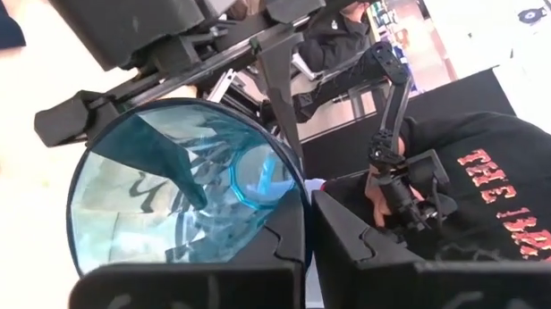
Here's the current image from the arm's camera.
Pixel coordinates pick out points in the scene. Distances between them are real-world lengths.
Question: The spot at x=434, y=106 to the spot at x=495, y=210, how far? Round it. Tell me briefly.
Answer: Straight line: 194 cm.

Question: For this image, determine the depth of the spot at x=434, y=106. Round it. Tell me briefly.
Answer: It's roughly 224 cm from the lens.

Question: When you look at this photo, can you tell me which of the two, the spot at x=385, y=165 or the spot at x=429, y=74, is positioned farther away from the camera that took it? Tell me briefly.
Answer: My answer is the spot at x=429, y=74.

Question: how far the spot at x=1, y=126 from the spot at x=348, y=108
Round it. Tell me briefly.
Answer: Around 341 cm, point to point.

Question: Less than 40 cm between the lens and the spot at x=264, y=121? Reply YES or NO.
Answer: NO

